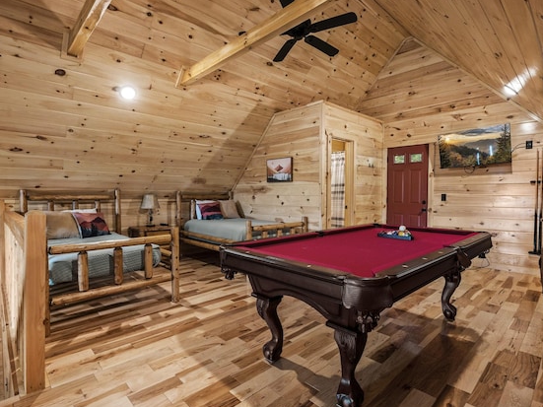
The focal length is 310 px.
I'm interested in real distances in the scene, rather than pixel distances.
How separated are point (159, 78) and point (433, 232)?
3.45m

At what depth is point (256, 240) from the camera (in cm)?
220

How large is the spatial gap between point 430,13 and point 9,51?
4.18 m

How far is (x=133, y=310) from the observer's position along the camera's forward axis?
3.12 m

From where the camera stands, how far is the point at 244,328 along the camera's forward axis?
2.67 meters

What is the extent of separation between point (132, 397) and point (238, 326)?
41.0 inches

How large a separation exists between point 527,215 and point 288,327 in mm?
3913

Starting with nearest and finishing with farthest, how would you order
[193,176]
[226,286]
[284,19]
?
[284,19] < [226,286] < [193,176]

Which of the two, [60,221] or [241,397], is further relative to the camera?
[60,221]

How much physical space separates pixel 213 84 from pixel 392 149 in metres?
3.34

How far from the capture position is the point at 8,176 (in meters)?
3.98

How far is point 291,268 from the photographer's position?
1.57 meters

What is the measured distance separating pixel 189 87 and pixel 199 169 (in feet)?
5.38

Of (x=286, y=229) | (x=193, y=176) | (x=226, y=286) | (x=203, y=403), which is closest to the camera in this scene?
(x=203, y=403)

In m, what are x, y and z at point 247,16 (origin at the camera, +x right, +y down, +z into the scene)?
(-0.26, -2.09, 3.52)

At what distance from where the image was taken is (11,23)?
275cm

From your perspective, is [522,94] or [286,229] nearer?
[522,94]

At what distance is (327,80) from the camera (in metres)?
5.09

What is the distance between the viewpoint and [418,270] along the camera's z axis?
154 centimetres

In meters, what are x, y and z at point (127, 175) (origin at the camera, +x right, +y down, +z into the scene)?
(-2.18, -0.42, 4.86)

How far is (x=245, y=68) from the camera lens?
416cm

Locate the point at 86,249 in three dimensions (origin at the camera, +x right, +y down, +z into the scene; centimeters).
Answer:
(-159, 40, 277)

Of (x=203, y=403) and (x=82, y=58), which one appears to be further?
(x=82, y=58)
